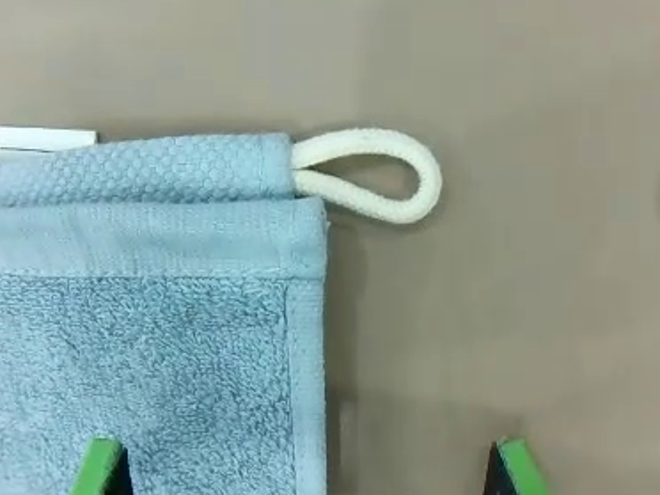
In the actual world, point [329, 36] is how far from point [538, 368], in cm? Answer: 8.6 cm.
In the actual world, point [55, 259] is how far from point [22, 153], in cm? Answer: 2.8 cm.
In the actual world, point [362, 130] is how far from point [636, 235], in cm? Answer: 6.3 cm.
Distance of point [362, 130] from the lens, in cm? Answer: 13.2 cm.
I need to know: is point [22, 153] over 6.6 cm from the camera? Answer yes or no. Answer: Yes.
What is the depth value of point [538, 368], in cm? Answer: 13.8 cm.
